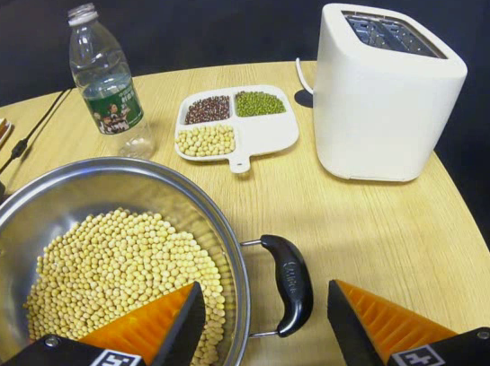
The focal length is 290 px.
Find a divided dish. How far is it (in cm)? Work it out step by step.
Pixel: (237, 123)
Endpoints: (175, 137), (297, 123)
Size in pixels = √((297 - 175)² + (137 - 123)²) = 123 px
Physical size ≈ 15.3 cm
Depth = focal length × physical size / size in pixels = 290 × 15.3 / 123 = 36.1 cm
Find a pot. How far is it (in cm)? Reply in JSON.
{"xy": [107, 266], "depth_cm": 21.7}
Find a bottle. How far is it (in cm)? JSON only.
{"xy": [102, 78], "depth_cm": 24.8}
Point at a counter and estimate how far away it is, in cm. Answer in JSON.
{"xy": [386, 239], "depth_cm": 24.4}
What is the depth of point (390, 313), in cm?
9.8
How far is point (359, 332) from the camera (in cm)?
9.0
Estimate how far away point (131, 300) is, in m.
0.196
